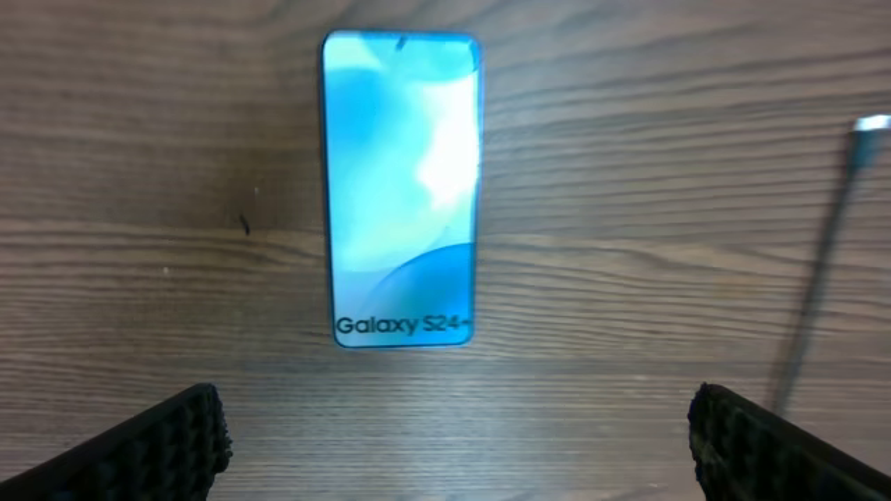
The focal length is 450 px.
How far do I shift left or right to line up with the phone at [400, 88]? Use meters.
0.022 left
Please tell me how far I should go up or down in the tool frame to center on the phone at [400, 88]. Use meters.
0.047 up
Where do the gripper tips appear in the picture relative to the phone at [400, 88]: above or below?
below
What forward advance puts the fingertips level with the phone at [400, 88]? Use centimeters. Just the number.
16.0
